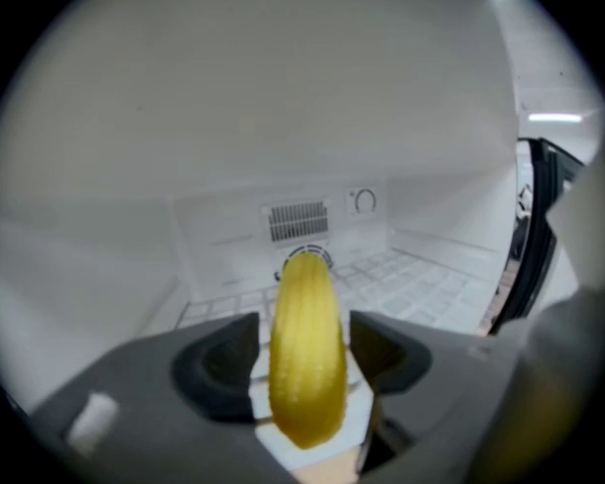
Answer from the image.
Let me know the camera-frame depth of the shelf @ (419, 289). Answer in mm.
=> 142 millimetres
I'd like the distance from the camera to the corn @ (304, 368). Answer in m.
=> 0.063 metres
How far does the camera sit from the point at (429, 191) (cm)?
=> 16.8 centimetres
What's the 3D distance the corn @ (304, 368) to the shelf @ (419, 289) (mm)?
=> 157 millimetres
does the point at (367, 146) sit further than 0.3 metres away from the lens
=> No
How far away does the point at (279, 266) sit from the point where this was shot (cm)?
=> 21.1 centimetres
